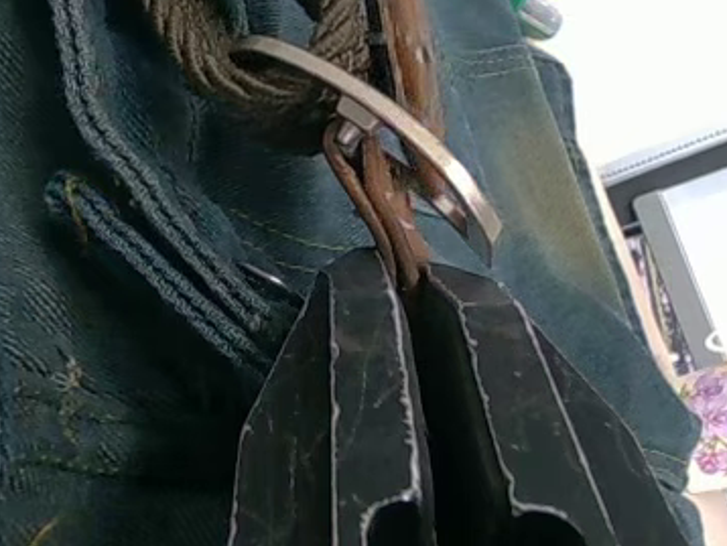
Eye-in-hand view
The spot at pixel [265, 372] lies at roughly 9.7 centimeters from the camera.
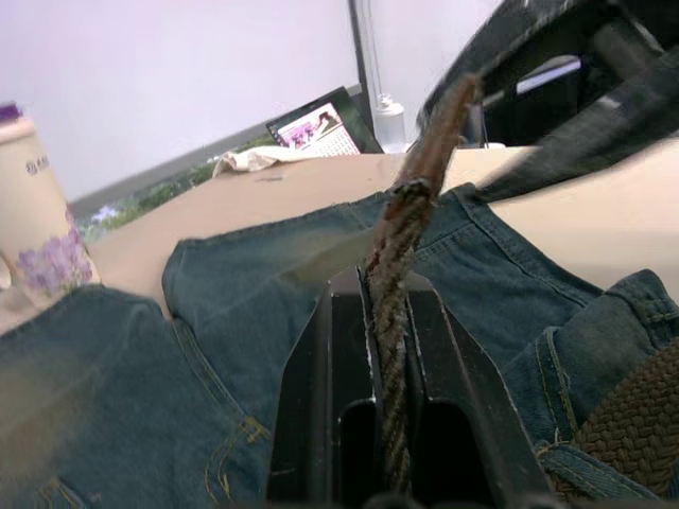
The spot at pixel [449, 292] lies at roughly 30.4 centimeters from the camera.
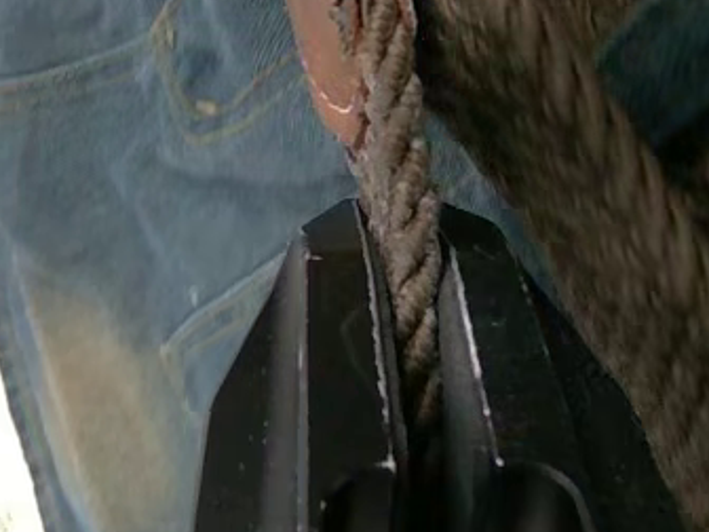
The spot at pixel [161, 245] lies at roughly 24.4 centimeters from the camera.
